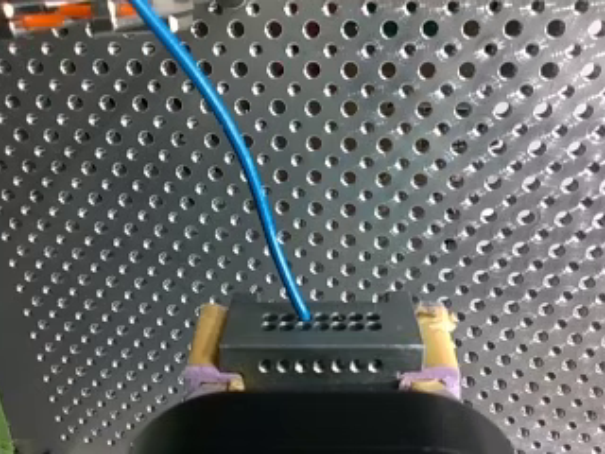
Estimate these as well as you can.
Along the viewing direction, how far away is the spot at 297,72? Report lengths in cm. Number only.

30.8

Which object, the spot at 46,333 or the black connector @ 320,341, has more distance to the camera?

spot at 46,333

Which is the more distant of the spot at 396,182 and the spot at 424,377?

spot at 396,182

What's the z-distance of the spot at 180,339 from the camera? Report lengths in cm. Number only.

39.9

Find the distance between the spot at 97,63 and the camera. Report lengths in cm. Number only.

32.6

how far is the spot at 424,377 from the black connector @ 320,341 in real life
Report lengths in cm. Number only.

2.2

